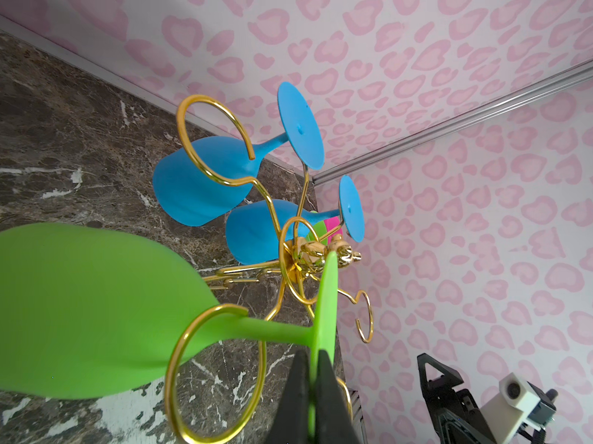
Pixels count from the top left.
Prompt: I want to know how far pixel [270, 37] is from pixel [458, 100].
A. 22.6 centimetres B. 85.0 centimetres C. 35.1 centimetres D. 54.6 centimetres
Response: D

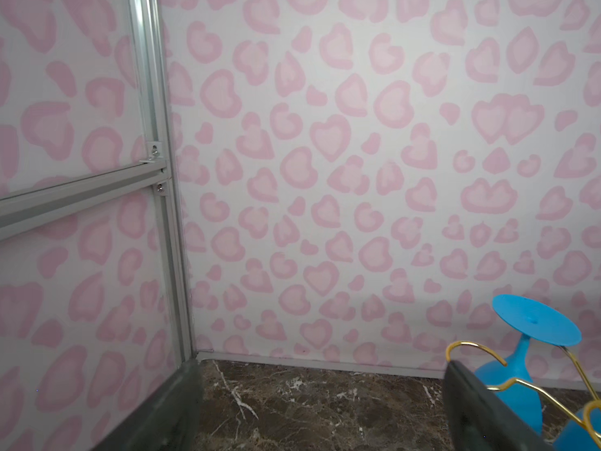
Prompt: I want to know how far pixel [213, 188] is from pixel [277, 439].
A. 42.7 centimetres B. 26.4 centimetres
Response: A

